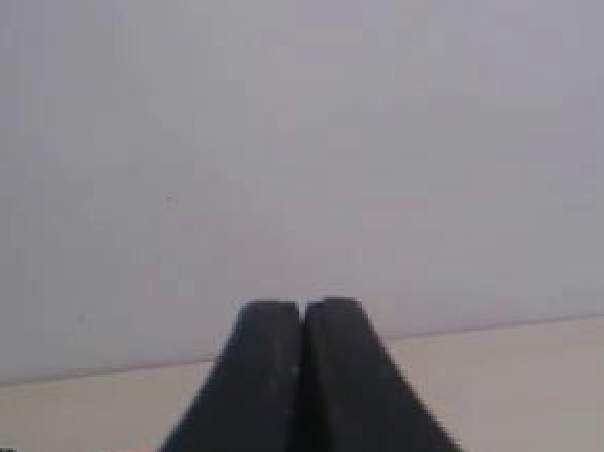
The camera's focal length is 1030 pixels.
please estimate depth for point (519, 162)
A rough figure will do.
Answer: Approx. 66 centimeters.
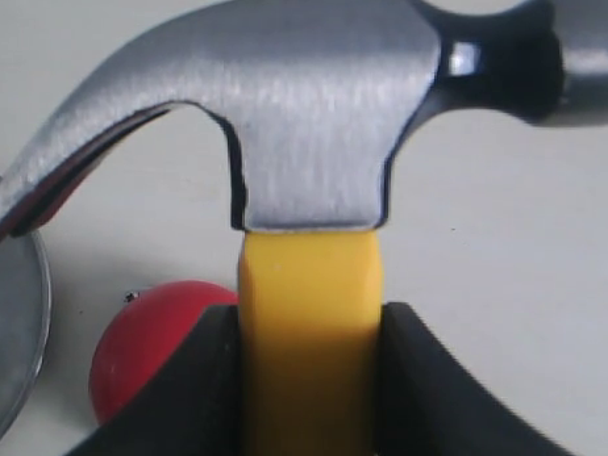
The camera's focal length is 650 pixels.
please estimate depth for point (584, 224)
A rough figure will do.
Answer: Approx. 36 centimeters.
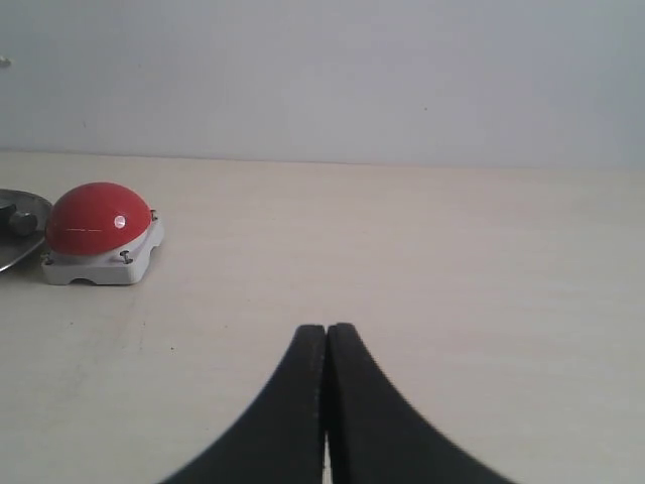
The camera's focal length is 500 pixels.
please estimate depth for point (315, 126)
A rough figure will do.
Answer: Approx. 67 centimeters.
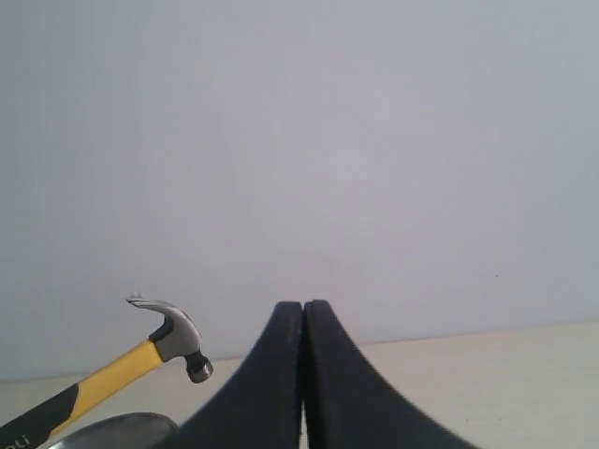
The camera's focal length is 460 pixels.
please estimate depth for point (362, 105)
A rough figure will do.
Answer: Approx. 60 centimeters.
